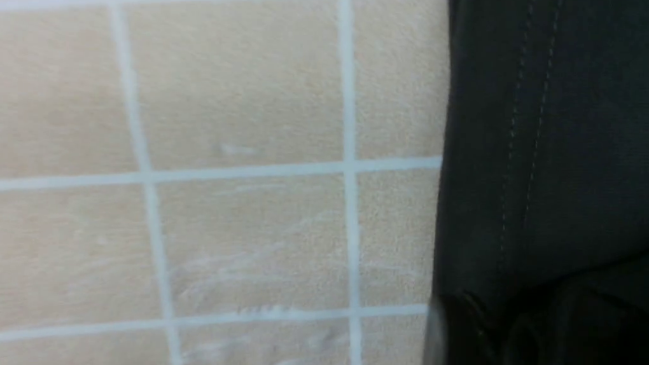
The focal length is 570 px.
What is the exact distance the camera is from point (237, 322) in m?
0.15

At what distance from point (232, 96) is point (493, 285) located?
0.247 feet

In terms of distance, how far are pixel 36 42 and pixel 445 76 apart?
3.61 inches

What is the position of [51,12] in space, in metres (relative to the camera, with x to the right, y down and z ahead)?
(-0.059, -0.037, 0.124)

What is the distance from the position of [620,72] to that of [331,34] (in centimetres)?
6.1

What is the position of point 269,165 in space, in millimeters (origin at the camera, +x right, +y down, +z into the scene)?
(-13, -4, 139)

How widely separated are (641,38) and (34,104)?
0.433 ft

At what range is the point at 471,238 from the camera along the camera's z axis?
0.14 metres

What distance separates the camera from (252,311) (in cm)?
15.2

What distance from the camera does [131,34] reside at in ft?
0.41

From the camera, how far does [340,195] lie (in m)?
0.14

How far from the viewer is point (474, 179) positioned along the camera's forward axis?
5.17 inches

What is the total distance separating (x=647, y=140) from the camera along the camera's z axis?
127 millimetres

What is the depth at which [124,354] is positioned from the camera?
6.04 inches

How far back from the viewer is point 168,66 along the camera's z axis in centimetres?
12.9

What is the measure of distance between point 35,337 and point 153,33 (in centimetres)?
8.8

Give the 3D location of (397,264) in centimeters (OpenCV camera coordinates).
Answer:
(1.9, 2.1, 15.0)

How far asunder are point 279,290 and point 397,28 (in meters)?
0.07
